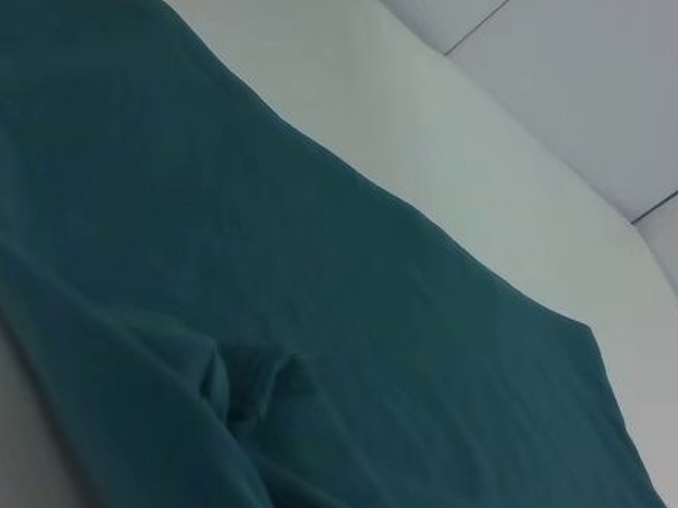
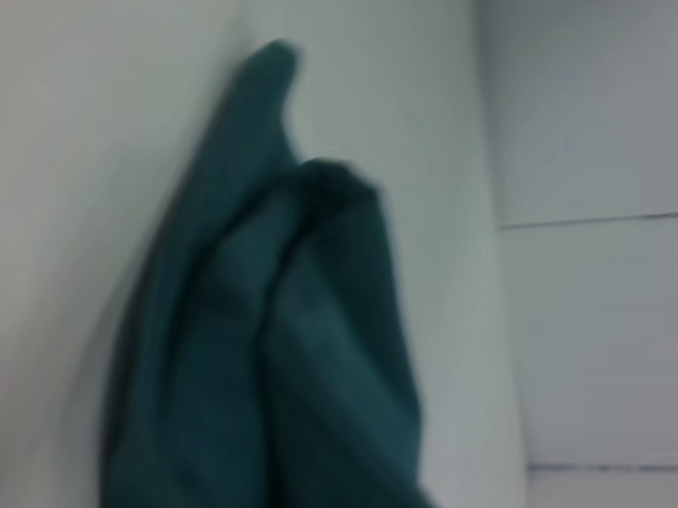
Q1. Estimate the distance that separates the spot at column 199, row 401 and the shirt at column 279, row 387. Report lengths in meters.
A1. 0.024

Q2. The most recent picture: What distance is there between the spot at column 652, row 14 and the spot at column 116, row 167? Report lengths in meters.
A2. 0.759

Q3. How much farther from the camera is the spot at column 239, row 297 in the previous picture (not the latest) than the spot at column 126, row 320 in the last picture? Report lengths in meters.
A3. 0.172

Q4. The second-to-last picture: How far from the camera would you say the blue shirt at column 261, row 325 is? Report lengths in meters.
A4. 0.388

